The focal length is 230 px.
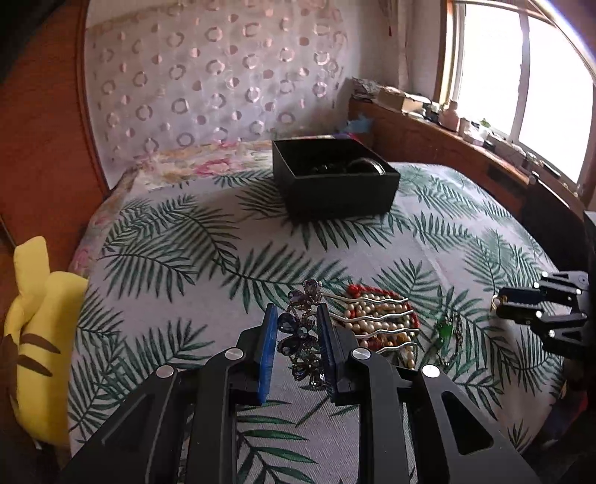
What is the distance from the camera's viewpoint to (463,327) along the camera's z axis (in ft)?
0.514

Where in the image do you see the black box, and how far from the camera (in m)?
(332, 175), 0.214 m

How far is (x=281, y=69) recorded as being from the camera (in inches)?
59.73

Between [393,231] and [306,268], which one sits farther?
[393,231]

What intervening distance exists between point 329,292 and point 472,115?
2.030 meters

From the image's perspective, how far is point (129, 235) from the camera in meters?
0.229

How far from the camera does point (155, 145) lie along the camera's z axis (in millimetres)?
1576

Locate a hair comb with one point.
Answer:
(304, 335)

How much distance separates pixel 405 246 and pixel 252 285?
0.164m

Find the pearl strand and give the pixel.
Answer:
(376, 324)

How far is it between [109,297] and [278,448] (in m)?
0.199

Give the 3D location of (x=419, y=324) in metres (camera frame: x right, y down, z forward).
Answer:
(0.100, 0.058, 0.163)

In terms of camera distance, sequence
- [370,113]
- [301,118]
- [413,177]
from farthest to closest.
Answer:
[301,118] > [370,113] > [413,177]

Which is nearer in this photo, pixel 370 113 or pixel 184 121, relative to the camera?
pixel 184 121

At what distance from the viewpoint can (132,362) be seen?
5.00 inches

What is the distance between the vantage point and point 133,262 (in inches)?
7.83

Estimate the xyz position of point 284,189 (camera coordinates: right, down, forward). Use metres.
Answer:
(-0.016, -0.074, 0.260)

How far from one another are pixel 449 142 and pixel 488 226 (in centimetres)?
125.5

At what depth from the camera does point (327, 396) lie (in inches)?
4.93

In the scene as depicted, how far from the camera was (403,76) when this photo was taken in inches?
58.03
